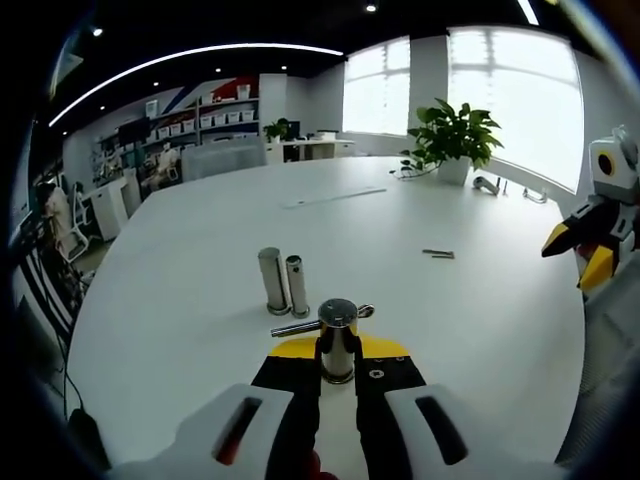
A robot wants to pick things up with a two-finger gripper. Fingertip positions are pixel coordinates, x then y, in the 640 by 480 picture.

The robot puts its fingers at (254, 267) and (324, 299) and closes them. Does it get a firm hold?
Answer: Yes

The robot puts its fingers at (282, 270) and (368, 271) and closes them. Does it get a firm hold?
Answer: No

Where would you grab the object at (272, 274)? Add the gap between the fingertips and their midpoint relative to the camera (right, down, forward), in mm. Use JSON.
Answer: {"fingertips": [[245, 295], [317, 270]], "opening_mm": 71, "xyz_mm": [-46, 34, 182]}

